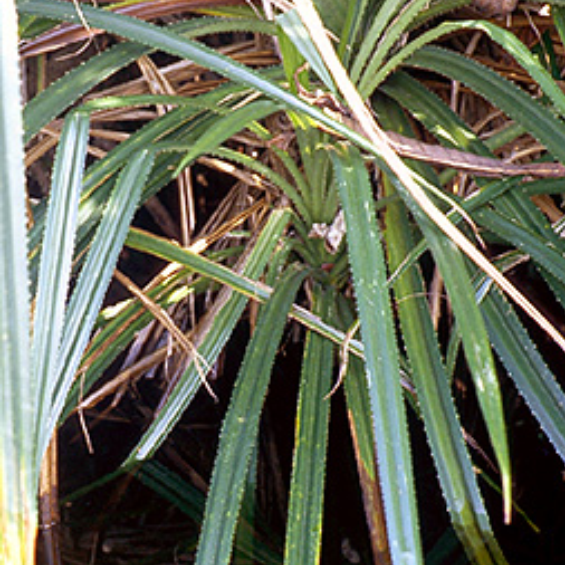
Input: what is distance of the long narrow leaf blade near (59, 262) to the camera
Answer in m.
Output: About 1.5 m.
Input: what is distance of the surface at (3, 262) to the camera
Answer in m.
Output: About 1.2 m.
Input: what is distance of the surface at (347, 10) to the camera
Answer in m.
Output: About 1.8 m.
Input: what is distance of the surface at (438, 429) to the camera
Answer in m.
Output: About 1.5 m.
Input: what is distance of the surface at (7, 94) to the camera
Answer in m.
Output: About 1.2 m.
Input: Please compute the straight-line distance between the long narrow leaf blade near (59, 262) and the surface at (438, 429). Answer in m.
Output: About 0.4 m.
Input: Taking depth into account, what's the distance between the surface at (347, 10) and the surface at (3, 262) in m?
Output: About 0.8 m.
